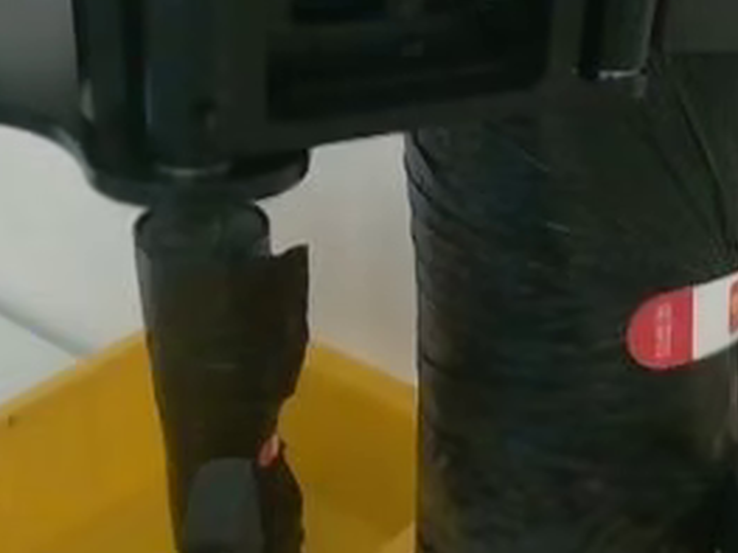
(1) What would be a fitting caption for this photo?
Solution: A dark gripper hovers near black plastic-wrapped objects, with a yellow surface behind them.
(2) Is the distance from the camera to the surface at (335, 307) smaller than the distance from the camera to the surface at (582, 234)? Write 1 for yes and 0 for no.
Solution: 0
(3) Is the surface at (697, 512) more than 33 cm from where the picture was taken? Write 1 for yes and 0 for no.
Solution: 0
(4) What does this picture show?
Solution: It shows a close-up of dark gripper hardware at the top, a narrow black piece below it, a large black wrapped object with a red and white label on the right, and a yellow surface and pale wall behind.
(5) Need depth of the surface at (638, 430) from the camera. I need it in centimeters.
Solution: 14.0
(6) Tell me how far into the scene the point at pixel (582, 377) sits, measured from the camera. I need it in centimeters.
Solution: 13.6
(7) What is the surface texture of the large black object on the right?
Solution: Wrinkled and slightly shiny
